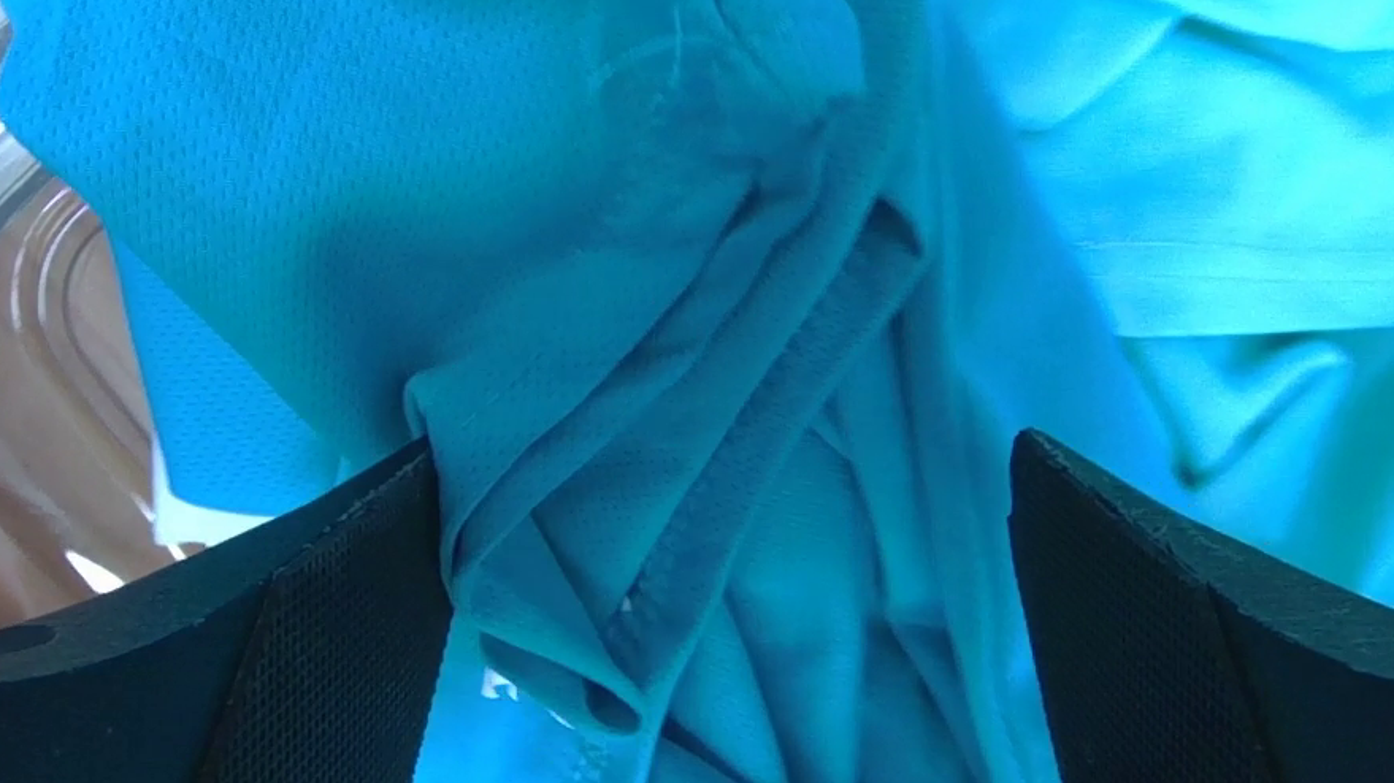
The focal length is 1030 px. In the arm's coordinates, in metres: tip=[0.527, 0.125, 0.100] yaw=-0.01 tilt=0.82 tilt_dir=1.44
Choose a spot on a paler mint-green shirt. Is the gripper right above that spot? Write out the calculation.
Paler mint-green shirt: pixel (1240, 152)
Spot straight below the gripper: (698, 389)
Error right in the picture: about 0.116 m
Error up in the picture: about 0.052 m
Picture right, in the arm's axes = (cos(yaw), sin(yaw)) = (cos(-0.01), sin(-0.01)) = (1.000, -0.010)
Picture up, in the arm's axes = (-sin(yaw), cos(yaw)) = (0.010, 1.000)
Move = error right * picture right + error up * picture up = 0.116 * (1.000, -0.010) + 0.052 * (0.010, 1.000) = (0.117, 0.051) m
New position = tip + move = (0.527, 0.125) + (0.117, 0.051) = (0.644, 0.176) m
Length of the move = sqrt(0.117^2 + 0.051^2) = 0.128 m
Lined up (within 0.02 m)? 0.128 >= 0.02, so no
